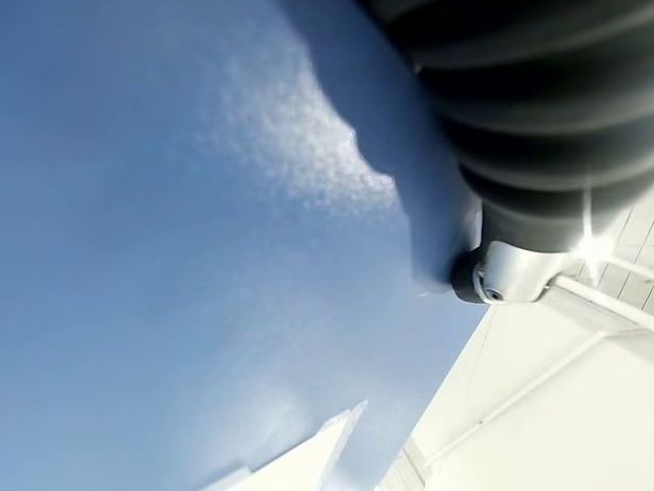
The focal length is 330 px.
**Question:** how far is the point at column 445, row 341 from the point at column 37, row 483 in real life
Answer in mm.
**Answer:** Roughly 121 millimeters

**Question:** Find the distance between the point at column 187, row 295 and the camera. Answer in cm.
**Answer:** Roughly 5.5 centimeters

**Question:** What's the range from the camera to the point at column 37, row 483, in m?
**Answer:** Roughly 0.071 meters

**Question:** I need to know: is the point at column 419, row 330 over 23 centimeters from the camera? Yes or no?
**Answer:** No

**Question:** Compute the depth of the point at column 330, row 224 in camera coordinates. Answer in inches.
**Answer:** Roughly 2.6 inches

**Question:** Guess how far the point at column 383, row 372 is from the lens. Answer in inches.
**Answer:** Roughly 4.6 inches

